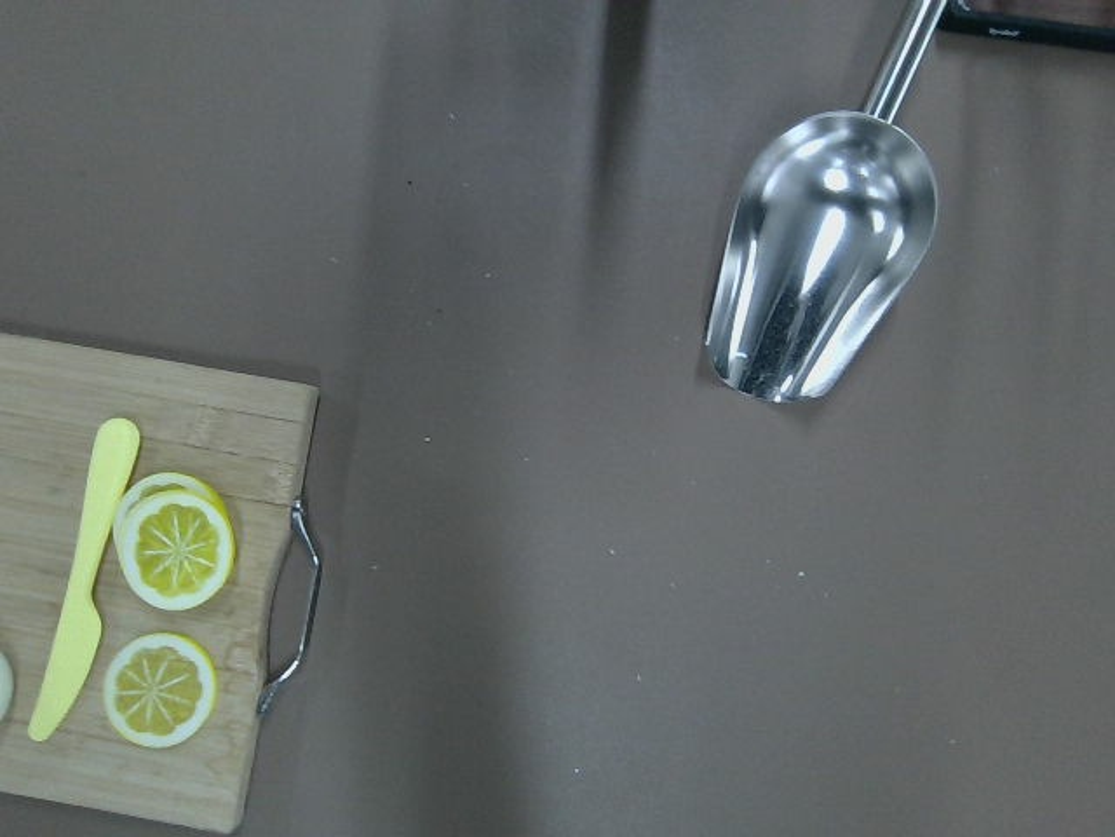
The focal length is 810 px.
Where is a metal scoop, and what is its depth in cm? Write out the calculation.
Pixel: (833, 222)
Opposite edges: (780, 402), (882, 61)
Span in pixels = √((882 − 780)² + (402 − 61)²) = 356 px
True span ≈ 17.8 cm
Distance = focal length × true span ÷ span in pixels = 810 × 17.8 ÷ 356 = 40.5 cm
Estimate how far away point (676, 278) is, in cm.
44.4
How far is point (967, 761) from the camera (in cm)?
43.3
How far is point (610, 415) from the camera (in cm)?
44.2
